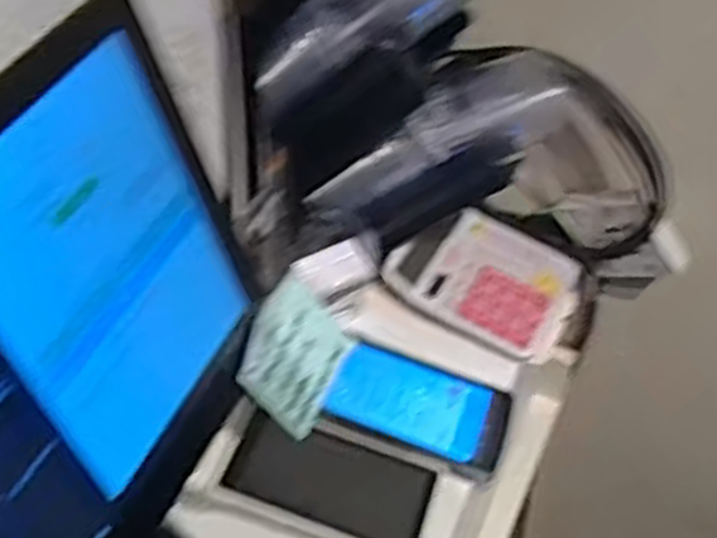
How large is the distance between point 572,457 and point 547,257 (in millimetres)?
378

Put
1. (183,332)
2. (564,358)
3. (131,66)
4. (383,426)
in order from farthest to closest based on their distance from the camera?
(564,358)
(383,426)
(183,332)
(131,66)

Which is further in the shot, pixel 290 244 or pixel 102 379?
pixel 290 244

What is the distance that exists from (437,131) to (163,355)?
284mm

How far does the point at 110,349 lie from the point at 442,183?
1.055 feet

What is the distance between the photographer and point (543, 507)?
3.859ft

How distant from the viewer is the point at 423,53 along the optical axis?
2.357 ft

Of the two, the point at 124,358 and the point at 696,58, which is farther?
the point at 696,58

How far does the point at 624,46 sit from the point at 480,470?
36.5 centimetres

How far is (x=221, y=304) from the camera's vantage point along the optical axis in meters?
0.54

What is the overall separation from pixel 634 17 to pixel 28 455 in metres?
0.56

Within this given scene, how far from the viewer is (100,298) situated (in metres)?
0.45

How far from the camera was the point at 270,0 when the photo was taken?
0.64 metres

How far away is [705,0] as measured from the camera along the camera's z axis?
68.7cm

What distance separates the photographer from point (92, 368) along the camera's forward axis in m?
0.46

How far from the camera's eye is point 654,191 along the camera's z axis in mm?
710

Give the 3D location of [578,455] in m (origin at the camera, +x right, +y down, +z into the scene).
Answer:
(0.257, 0.214, 1.105)

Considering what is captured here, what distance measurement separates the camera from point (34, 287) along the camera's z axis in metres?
0.42

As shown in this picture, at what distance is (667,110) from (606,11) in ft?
0.37

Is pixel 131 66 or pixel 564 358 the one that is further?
pixel 564 358

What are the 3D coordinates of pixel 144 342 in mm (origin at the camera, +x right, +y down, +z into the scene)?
(-105, 36, 488)

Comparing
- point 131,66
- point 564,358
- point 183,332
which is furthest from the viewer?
point 564,358

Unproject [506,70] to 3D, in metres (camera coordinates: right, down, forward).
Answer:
(0.104, -0.140, 0.651)
